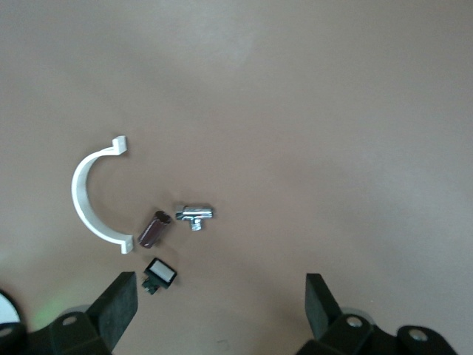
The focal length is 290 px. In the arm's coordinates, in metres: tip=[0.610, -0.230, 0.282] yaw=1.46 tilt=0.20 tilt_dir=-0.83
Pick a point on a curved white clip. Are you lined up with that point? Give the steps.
Curved white clip: pixel (83, 205)
Going straight down, the gripper lands at: (256, 177)
Offset right in the image ≈ -0.297 m
Offset up in the image ≈ -0.050 m
Image right, in the arm's axes = (cos(yaw), sin(yaw)) = (cos(1.46), sin(1.46)) = (0.111, 0.994)
Image up, in the arm's axes = (-sin(yaw), cos(yaw)) = (-0.994, 0.111)
Move = offset right × image right + offset up × image up = -0.297 × (0.111, 0.994) + (-0.050) × (-0.994, 0.111) = (0.017, -0.301) m
Target = tip + move = (0.610, -0.230) + (0.017, -0.301) = (0.627, -0.531) m
Distance to move = √(0.017² + (-0.301)²) = 0.301 m
Lined up (within 0.02 m)? 0.301 ≥ 0.02, so no
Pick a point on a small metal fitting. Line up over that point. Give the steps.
Small metal fitting: pixel (193, 214)
Going straight down, the gripper lands at: (256, 177)
Offset right in the image ≈ -0.099 m
Offset up in the image ≈ -0.057 m
Image right, in the arm's axes = (cos(yaw), sin(yaw)) = (cos(1.46), sin(1.46)) = (0.111, 0.994)
Image up, in the arm's axes = (-sin(yaw), cos(yaw)) = (-0.994, 0.111)
Move = offset right × image right + offset up × image up = -0.099 × (0.111, 0.994) + (-0.057) × (-0.994, 0.111) = (0.046, -0.105) m
Target = tip + move = (0.610, -0.230) + (0.046, -0.105) = (0.656, -0.335) m
Distance to move = √(0.046² + (-0.105)²) = 0.115 m
Lined up already (within 0.02 m)? 0.115 ≥ 0.02, so no
